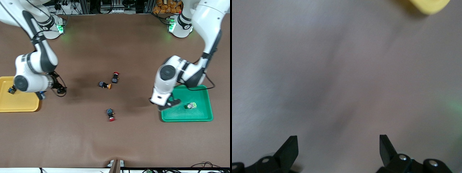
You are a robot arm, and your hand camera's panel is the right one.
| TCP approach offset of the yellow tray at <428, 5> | 7.2 cm. |
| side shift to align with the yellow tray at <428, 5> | 13.7 cm right. |
